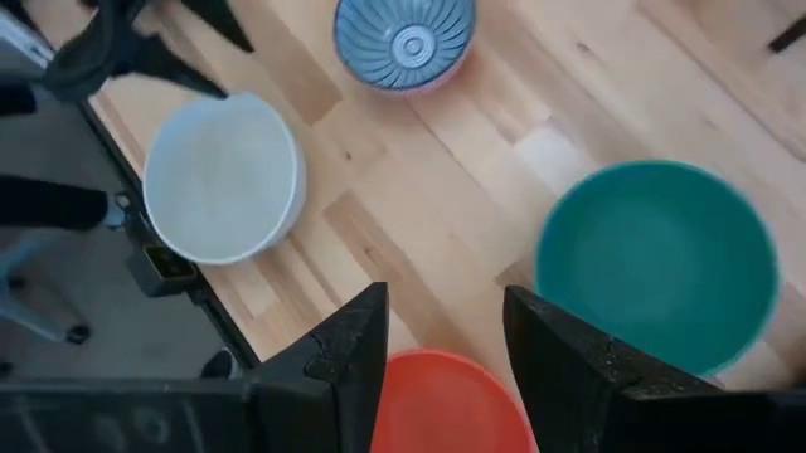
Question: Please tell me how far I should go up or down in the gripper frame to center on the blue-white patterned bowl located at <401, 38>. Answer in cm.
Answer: 9 centimeters up.

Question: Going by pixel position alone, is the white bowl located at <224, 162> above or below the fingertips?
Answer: Above.

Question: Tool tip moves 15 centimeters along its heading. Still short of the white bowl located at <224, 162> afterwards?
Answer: Yes.

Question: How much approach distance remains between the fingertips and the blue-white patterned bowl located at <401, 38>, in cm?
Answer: 31 centimeters.

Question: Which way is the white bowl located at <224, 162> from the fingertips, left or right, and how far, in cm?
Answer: 19 centimeters to the left.

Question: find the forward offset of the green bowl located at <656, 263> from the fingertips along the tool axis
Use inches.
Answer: 8 inches.

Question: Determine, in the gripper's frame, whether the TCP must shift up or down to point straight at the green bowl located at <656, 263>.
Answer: Down.

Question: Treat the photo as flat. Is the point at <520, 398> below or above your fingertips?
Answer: Below.

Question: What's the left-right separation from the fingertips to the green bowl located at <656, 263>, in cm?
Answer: 19 centimeters to the right.

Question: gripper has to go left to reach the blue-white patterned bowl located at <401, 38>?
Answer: Yes.

